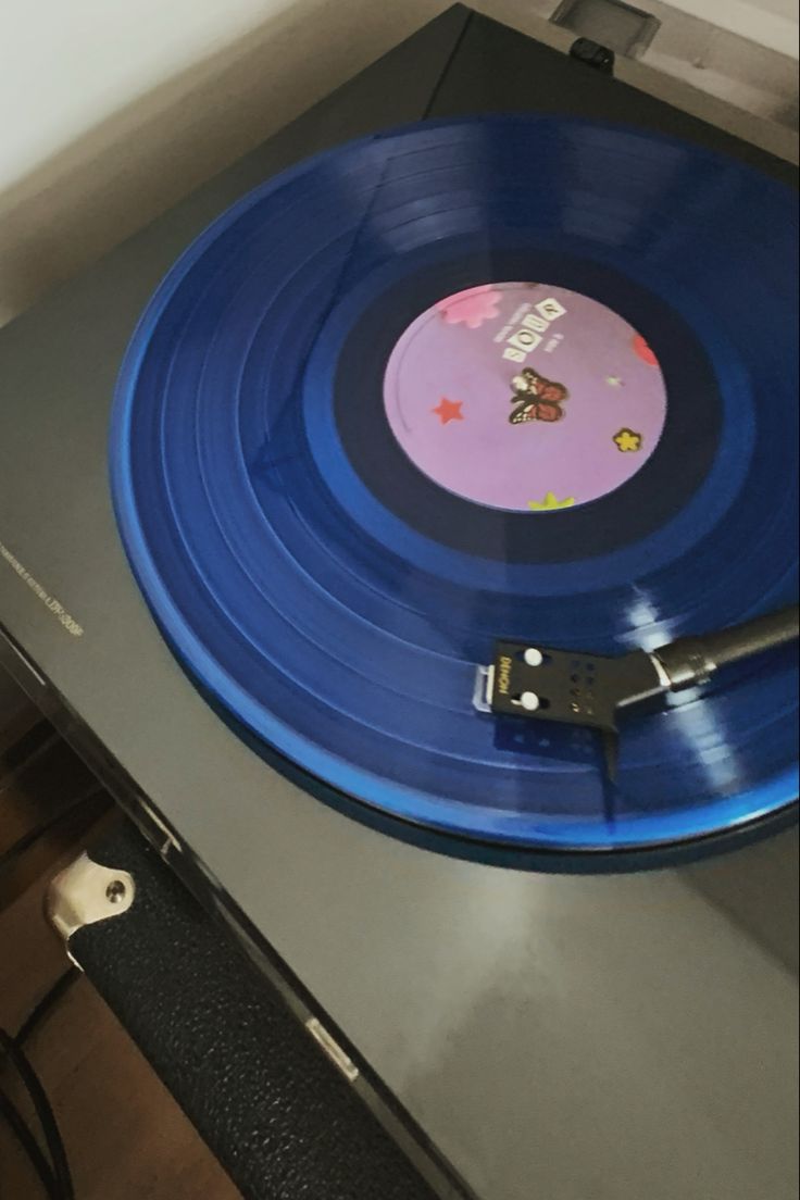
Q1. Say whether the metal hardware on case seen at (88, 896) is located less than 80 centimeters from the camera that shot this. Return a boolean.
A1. True

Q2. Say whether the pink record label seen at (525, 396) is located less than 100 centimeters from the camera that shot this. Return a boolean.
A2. True

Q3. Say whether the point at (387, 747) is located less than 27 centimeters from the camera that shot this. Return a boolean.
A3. False

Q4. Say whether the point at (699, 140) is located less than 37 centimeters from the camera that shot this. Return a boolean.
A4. False

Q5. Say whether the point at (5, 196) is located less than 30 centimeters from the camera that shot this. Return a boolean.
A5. False

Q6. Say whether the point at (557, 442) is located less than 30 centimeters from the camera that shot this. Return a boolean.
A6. False

